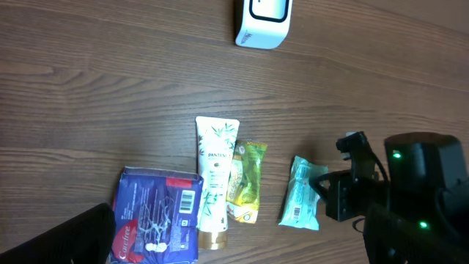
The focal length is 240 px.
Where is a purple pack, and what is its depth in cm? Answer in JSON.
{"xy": [157, 199], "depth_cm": 33.6}
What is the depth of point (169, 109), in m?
0.41
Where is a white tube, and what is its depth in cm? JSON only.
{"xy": [217, 129], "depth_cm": 41.2}
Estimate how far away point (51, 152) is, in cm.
34.9
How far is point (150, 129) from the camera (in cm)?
39.5
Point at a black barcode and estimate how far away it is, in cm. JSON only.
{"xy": [187, 196], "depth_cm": 35.1}
